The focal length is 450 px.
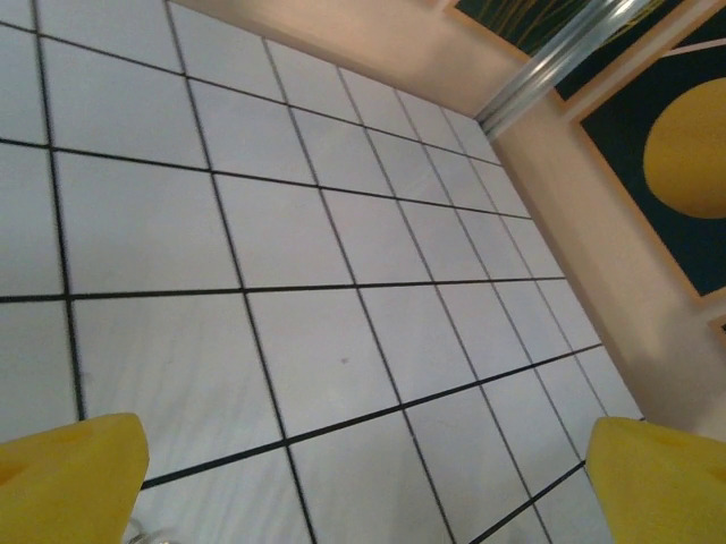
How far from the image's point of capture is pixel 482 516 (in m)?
0.320

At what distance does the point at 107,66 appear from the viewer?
32.3 cm

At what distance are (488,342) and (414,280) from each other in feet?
0.322

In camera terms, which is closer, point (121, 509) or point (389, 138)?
point (121, 509)

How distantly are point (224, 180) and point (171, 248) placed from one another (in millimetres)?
79

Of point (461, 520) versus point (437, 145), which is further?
point (437, 145)

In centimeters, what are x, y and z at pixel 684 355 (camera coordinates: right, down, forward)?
(43.5, 10.9, 59.6)

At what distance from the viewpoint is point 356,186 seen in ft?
1.424

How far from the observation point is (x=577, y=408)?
47.3 cm

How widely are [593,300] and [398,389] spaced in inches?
18.72

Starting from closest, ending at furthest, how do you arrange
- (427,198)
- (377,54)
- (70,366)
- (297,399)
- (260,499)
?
(70,366)
(260,499)
(297,399)
(427,198)
(377,54)

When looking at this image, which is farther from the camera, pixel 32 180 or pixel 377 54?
pixel 377 54

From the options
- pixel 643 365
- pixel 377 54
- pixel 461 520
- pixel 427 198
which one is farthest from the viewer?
pixel 643 365

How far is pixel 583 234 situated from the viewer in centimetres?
68.8

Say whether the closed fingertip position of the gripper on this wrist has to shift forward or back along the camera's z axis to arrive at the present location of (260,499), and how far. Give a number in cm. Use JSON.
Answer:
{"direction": "forward", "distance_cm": 14.2}

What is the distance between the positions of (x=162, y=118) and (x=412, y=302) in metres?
0.247

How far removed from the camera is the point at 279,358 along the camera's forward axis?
28.7cm

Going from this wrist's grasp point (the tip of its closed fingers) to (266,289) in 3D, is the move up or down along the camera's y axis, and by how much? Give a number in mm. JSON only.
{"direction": "up", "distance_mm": 24}

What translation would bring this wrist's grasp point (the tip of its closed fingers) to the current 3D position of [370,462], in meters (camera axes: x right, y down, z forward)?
(0.005, 0.087, 0.194)

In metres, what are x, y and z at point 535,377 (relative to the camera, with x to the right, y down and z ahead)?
(0.178, 0.105, 0.454)

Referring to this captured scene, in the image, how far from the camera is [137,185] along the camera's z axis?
0.288m

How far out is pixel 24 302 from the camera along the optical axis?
0.710ft

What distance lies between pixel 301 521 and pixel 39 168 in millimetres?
248

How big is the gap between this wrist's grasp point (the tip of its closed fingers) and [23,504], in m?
0.058

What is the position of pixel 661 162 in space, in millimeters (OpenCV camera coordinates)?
(416, -155, 614)

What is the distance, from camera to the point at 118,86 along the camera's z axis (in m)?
0.320

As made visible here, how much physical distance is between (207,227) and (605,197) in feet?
1.965
